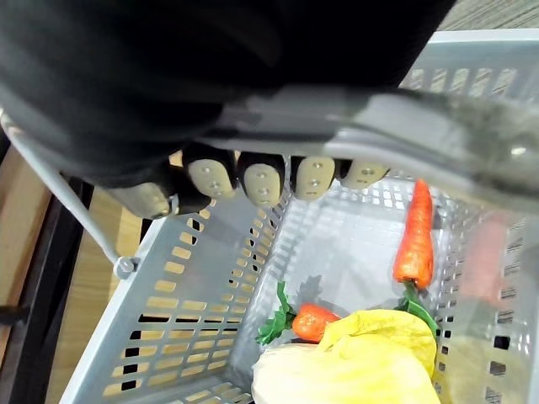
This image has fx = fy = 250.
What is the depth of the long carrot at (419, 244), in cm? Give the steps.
Real span ~ 10.5 cm
Endpoints: (410, 281), (432, 198)
Span in pixels = sqrt((432 - 410)**2 + (281 - 198)**2) = 86 px
Depth = focal length * real span / span in pixels = 250 * 10.5 / 86 = 30.5 cm
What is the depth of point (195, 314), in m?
0.258
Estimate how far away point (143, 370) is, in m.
0.206
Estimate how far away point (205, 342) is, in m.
0.281
